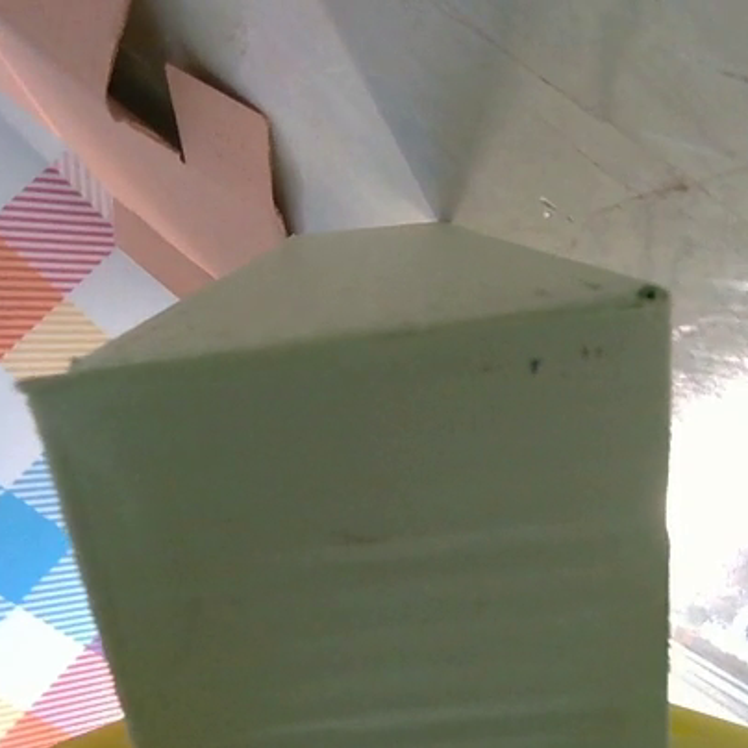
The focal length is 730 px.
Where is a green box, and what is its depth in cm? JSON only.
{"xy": [373, 593], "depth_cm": 5.2}
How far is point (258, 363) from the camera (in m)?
0.05
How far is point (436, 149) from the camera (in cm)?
15.8
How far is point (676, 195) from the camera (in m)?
0.12
